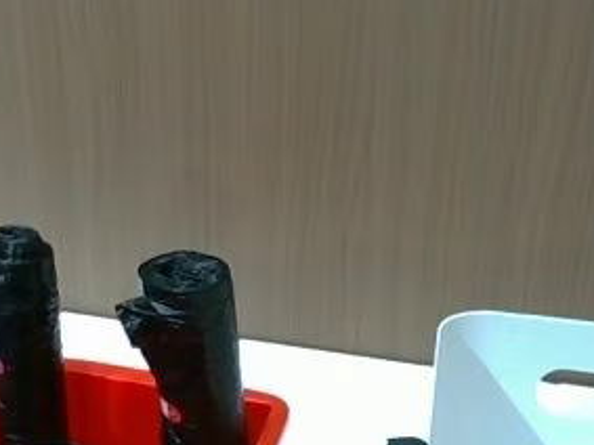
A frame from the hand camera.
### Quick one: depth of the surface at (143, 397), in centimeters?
~47.8 centimeters.

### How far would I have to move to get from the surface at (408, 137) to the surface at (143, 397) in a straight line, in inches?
~10.1 inches.

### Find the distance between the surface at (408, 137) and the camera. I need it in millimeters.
~590 millimeters.

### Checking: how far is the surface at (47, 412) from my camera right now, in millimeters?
~451 millimeters.

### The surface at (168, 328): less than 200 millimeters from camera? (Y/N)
N.

